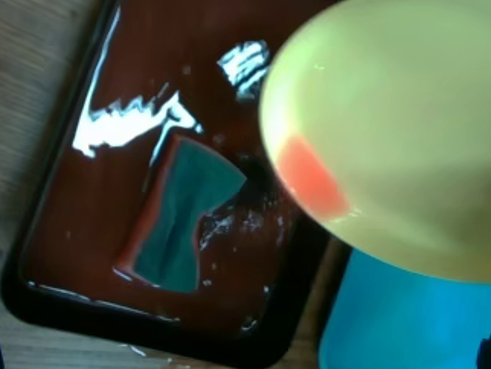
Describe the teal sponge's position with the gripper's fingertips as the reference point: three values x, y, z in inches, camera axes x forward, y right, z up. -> (9.2, -1.5, 0.4)
